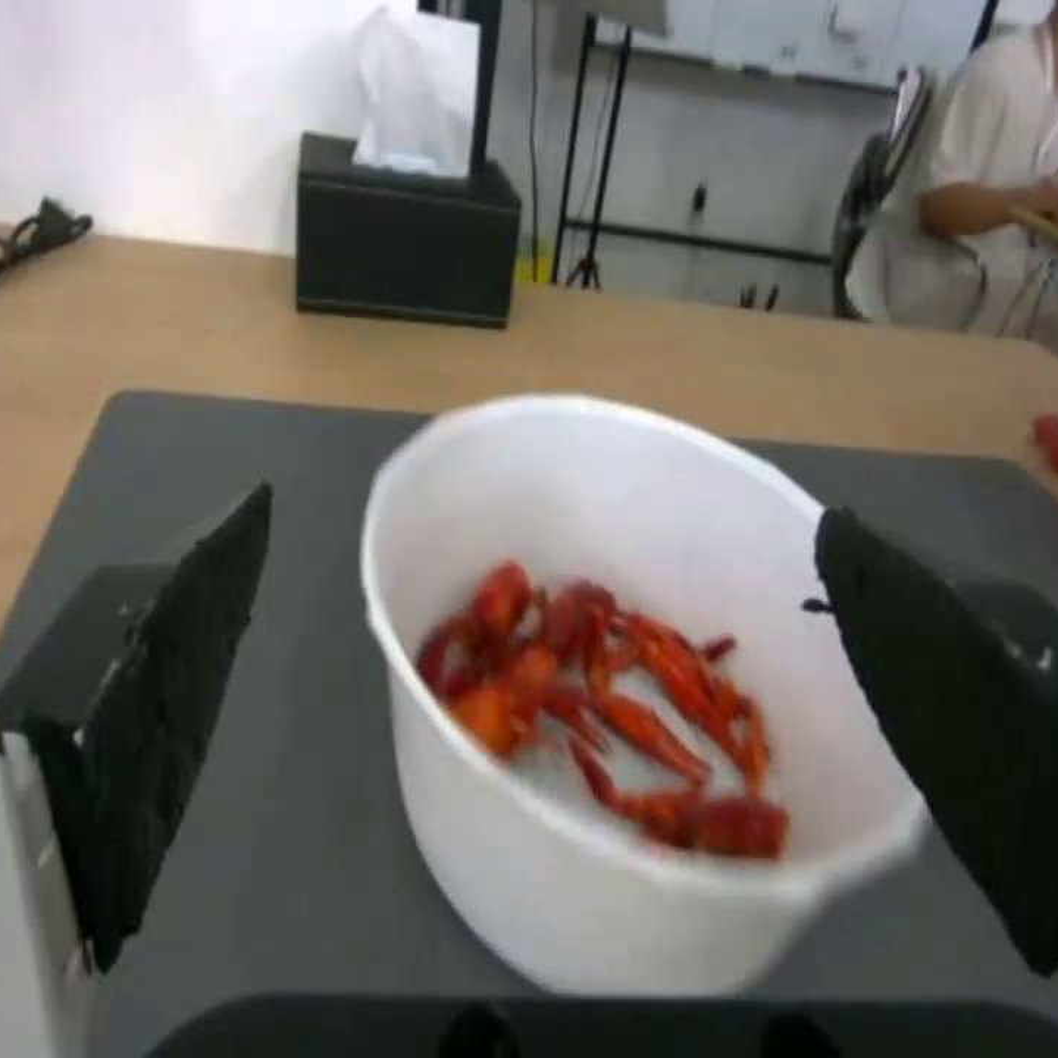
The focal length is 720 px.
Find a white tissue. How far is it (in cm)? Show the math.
Position in the image: (415, 56)
Edge pixels: (365, 87), (475, 98)
Size in the image = sqrt((475 - 365)**2 + (98 - 87)**2) = 111 px
Physical size ~ 9.9 cm
Distance from the camera = focal length * physical size / size in the image = 720 * 9.9 / 111 = 64.2 cm
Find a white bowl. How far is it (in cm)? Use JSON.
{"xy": [620, 497], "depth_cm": 39.2}
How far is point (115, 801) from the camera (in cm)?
8.2
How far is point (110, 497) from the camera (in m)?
0.44
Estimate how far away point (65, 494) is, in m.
0.44
